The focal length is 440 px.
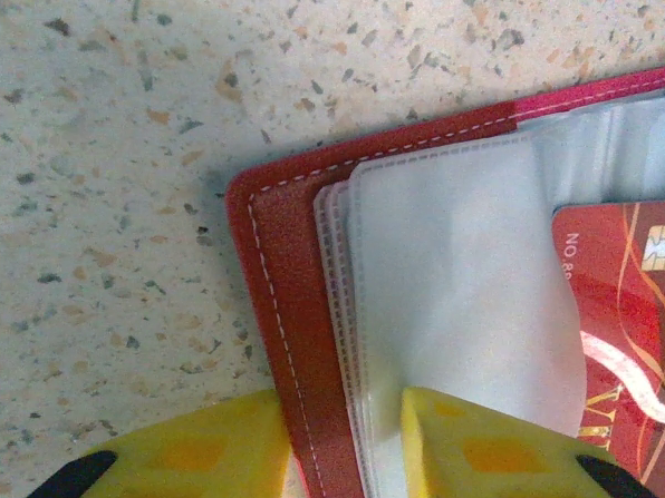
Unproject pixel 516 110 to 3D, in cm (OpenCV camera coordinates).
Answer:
(3.5, -2.6, 8.1)

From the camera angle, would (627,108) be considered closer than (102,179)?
No

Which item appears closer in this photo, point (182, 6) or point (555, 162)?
point (182, 6)

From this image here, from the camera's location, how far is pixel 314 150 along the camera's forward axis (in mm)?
74

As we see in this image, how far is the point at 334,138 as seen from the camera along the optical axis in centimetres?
7.6

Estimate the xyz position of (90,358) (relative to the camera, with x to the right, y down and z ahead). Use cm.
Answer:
(-4.2, 1.9, 7.5)

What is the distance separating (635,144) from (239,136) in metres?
0.08

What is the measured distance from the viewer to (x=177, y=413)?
0.08 metres

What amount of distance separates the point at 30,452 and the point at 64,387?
0.047 ft

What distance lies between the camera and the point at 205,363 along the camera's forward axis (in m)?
0.08

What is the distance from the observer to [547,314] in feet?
0.31

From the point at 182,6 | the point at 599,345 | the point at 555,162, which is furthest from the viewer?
the point at 599,345

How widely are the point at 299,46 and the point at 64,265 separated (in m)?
0.05

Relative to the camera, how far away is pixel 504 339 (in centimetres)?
9.1

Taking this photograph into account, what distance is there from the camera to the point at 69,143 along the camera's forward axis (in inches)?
2.48

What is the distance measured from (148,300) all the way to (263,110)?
38 millimetres

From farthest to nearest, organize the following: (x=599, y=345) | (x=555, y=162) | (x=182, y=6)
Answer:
(x=599, y=345) → (x=555, y=162) → (x=182, y=6)

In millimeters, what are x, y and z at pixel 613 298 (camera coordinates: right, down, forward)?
(66, 12, 100)

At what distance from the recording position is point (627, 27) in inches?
3.52

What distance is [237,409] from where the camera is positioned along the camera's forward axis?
0.255ft

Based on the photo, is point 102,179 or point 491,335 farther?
point 491,335
